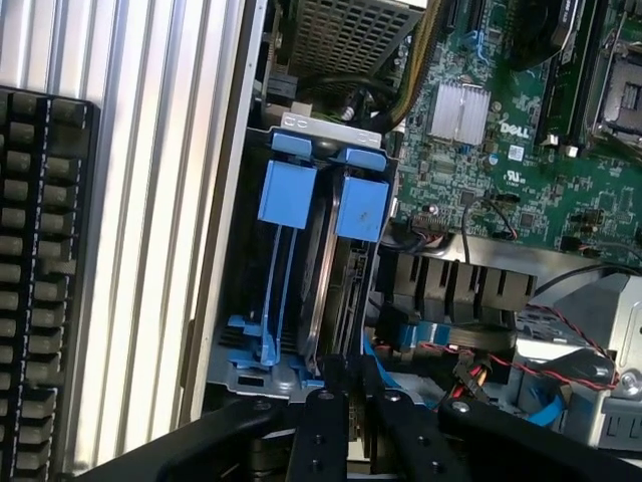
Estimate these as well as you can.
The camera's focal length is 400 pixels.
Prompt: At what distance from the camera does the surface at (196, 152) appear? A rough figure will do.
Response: Approx. 32 cm

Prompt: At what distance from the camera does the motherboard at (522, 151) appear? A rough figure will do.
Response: Approx. 33 cm

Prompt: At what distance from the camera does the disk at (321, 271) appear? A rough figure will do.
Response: Approx. 18 cm

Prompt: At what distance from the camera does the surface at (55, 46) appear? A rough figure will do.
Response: Approx. 29 cm

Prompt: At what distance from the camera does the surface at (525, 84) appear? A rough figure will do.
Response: Approx. 33 cm

